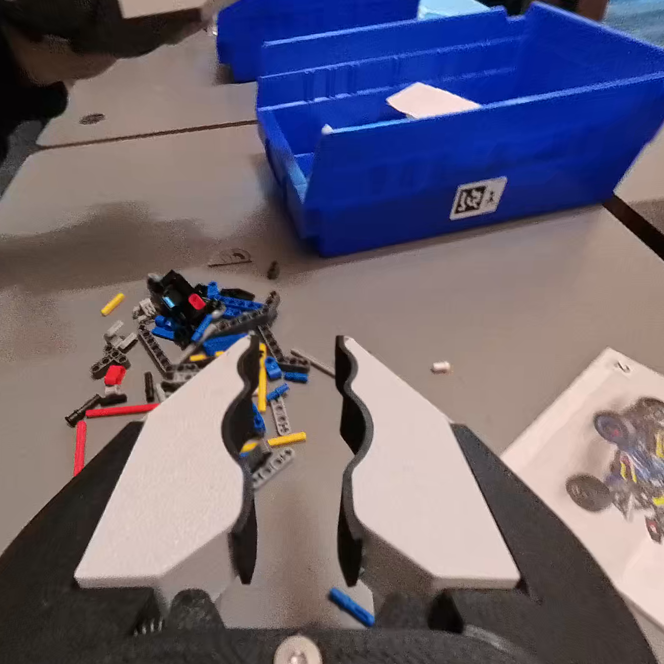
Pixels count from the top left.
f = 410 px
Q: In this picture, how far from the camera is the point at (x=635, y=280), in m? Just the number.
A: 0.332
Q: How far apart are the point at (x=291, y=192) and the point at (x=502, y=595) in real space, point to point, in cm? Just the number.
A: 32.8
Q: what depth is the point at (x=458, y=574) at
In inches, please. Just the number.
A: 2.4
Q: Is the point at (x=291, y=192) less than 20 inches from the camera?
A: yes
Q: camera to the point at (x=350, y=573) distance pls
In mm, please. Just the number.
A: 172
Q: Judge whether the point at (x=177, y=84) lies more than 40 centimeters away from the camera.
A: yes
